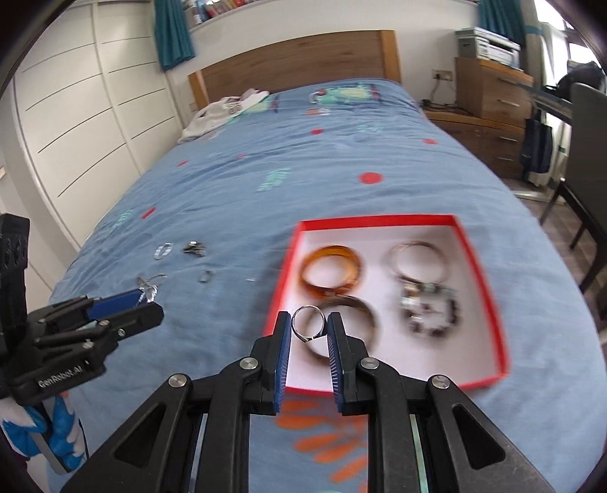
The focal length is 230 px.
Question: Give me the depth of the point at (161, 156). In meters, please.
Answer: 1.446 m

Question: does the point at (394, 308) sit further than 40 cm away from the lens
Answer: No

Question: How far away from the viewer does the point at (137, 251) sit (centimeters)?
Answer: 39.2 cm

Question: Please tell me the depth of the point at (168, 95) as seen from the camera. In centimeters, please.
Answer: 138.1 cm

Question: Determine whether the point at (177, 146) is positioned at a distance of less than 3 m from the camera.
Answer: Yes

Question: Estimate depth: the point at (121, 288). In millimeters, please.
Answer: 327 mm

